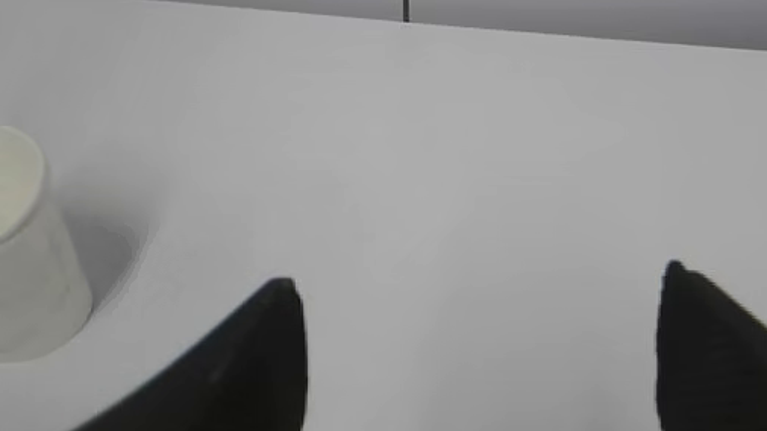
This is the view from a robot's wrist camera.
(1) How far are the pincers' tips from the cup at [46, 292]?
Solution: 10.8 inches
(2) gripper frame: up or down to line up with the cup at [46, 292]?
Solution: down
